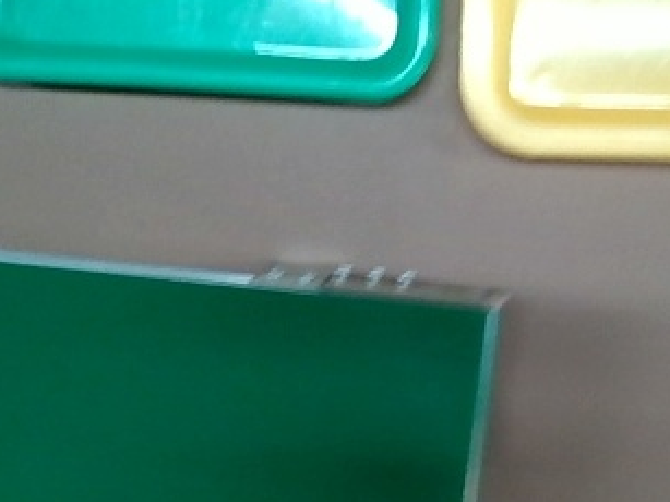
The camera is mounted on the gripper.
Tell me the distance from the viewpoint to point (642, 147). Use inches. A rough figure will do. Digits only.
15
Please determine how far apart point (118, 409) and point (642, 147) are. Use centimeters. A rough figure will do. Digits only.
28
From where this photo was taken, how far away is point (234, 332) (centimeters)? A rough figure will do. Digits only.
39
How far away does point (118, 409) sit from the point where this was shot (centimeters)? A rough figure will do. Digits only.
40
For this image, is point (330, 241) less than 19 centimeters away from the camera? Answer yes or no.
No.
